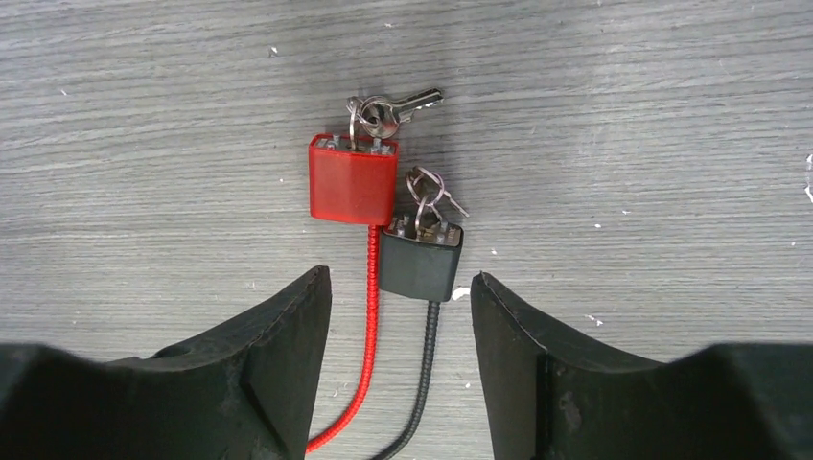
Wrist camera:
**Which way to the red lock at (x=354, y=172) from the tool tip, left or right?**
Left

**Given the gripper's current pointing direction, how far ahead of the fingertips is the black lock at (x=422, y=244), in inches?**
0.8 inches

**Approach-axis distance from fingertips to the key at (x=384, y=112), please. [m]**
0.050 meters

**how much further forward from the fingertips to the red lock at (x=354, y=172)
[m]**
0.030 meters

